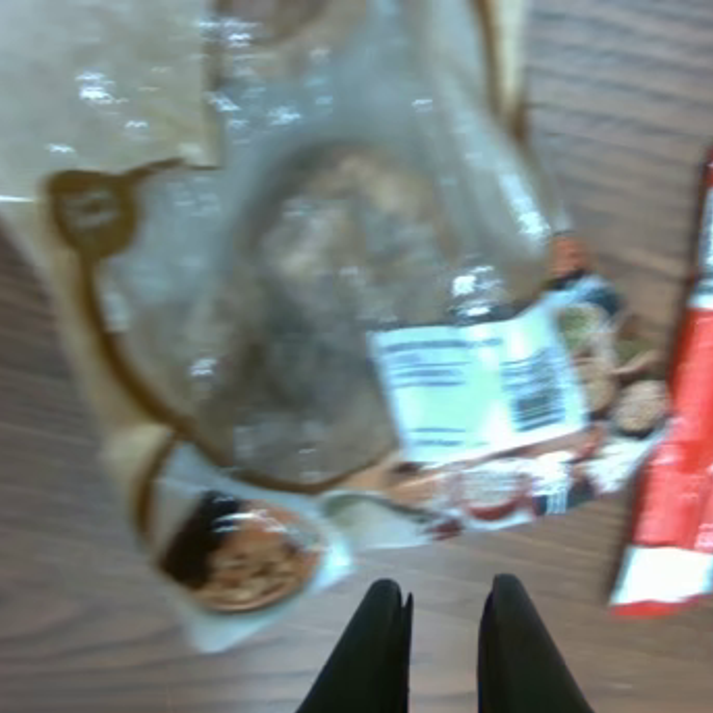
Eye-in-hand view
Input: Depth of the white barcode sticker at column 485, row 395 from the viewer, in meters?
Output: 0.169
Input: Grasp planning: width of the white barcode sticker at column 485, row 395, in meters?
Output: 0.047
